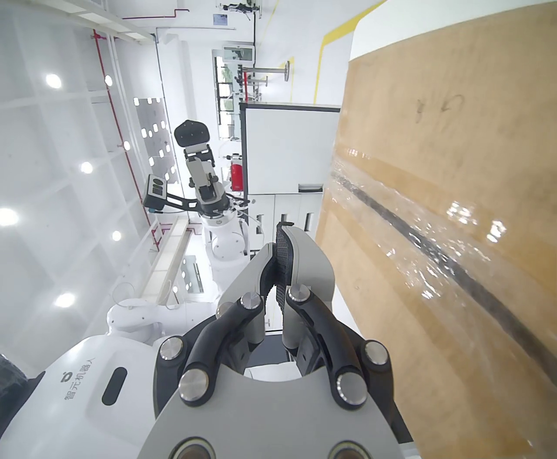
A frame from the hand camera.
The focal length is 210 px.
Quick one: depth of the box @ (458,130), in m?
0.111 m

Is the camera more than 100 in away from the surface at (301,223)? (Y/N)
N

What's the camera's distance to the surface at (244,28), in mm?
4240 mm

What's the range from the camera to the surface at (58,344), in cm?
326.5 cm

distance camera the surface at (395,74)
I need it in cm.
15.7 cm

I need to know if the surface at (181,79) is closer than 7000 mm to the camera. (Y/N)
Y

